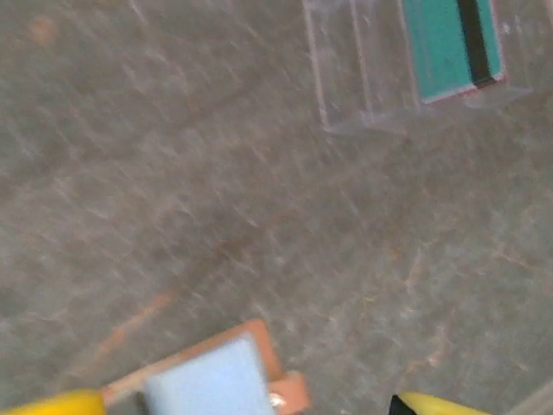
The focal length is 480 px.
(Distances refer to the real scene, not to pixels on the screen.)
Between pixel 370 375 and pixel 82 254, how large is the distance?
8.68 inches

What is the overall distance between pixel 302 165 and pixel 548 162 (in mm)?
323

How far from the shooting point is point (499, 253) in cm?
45.6

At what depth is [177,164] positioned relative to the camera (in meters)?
0.30

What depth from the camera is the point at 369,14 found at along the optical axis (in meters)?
0.41

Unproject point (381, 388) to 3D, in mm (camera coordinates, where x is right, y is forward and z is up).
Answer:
(77, 350, -134)

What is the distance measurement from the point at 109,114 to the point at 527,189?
1.359 ft

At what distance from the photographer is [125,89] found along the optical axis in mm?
289

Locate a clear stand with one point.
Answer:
(357,57)

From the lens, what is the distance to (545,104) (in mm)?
548

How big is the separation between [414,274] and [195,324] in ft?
0.63

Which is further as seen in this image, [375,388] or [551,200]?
[551,200]

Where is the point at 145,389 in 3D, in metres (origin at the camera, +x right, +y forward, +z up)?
(-0.072, 0.253, -0.100)

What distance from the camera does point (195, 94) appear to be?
31.5 centimetres

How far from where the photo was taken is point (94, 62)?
0.28 metres

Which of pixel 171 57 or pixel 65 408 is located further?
pixel 171 57

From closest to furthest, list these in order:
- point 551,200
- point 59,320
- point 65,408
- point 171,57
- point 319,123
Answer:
point 65,408 → point 59,320 → point 171,57 → point 319,123 → point 551,200

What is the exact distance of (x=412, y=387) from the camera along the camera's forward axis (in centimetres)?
36.7
